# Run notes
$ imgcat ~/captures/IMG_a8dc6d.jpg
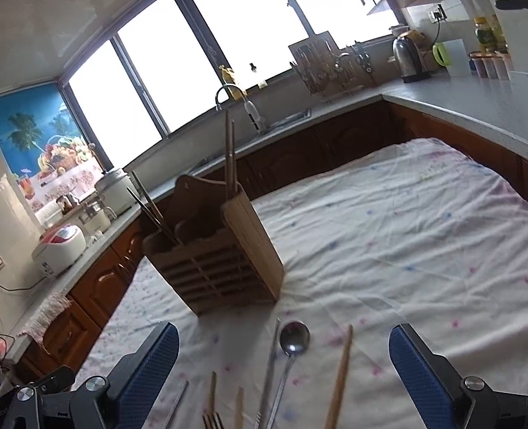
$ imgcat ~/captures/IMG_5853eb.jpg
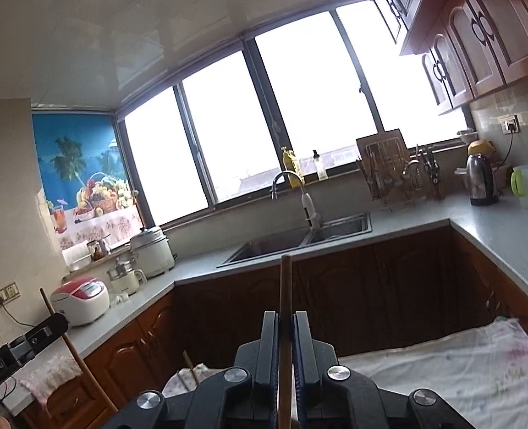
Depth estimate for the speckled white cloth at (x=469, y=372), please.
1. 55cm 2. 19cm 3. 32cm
3. 32cm
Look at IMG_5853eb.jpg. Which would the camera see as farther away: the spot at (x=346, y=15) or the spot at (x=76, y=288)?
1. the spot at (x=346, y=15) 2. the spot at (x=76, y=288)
1. the spot at (x=346, y=15)
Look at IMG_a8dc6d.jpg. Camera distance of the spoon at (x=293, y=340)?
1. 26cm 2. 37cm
1. 26cm
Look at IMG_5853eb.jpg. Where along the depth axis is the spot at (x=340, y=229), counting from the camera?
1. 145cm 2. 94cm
1. 145cm
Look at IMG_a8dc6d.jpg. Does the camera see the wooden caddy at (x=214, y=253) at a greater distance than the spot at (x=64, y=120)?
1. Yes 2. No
2. No
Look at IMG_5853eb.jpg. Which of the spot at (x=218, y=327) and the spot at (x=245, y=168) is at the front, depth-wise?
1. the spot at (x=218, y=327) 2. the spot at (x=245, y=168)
1. the spot at (x=218, y=327)
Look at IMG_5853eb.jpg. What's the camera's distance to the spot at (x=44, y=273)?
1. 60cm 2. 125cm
2. 125cm
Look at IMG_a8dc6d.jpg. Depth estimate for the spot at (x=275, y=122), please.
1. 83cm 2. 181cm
2. 181cm
